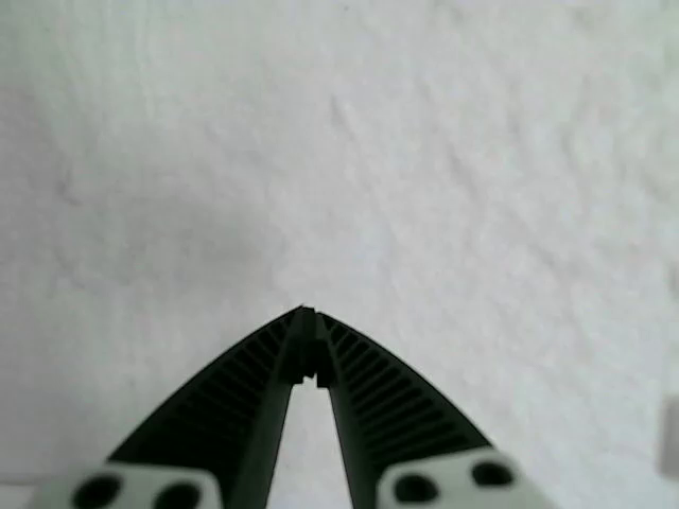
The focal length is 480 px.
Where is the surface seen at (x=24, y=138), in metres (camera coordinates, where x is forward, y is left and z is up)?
(0.155, 0.101, 0.037)

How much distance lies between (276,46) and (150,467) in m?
0.118

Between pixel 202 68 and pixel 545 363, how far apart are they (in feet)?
0.470

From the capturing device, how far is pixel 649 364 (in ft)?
0.507

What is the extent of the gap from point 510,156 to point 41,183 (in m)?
0.150

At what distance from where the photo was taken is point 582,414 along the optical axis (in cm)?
15.9

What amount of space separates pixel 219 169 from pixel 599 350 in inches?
5.32

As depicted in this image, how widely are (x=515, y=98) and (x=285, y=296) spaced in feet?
0.306

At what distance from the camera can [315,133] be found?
148mm

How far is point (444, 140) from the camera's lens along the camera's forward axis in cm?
14.6

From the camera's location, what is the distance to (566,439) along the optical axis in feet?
0.528

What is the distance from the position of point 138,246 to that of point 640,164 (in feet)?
0.520

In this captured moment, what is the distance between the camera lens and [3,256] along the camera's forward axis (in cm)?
16.3

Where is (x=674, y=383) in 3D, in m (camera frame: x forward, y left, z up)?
(0.155, -0.109, -0.042)

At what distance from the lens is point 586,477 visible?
163 mm

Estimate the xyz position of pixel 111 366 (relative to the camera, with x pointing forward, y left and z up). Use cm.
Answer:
(16.7, 7.9, -3.9)

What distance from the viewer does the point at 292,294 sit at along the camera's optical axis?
158 mm

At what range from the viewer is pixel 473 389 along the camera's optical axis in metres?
0.160
